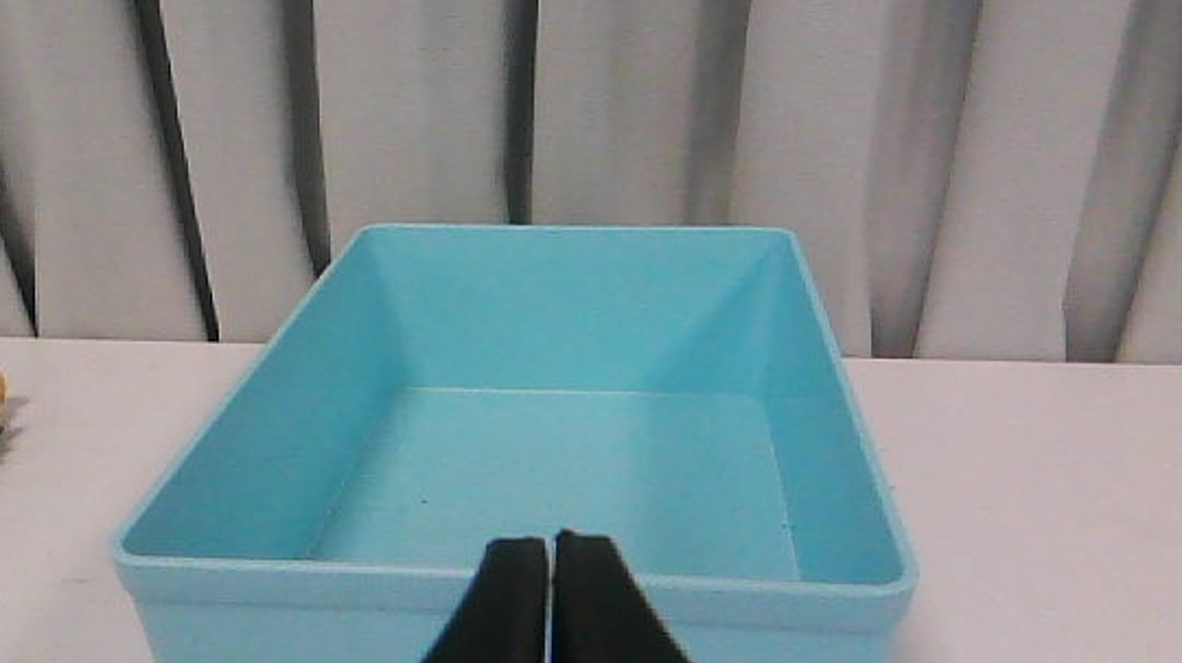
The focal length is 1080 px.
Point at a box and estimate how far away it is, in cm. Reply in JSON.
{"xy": [471, 386], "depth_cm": 64.1}
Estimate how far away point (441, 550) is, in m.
0.499
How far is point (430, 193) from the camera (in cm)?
65.7
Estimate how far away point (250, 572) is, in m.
0.317
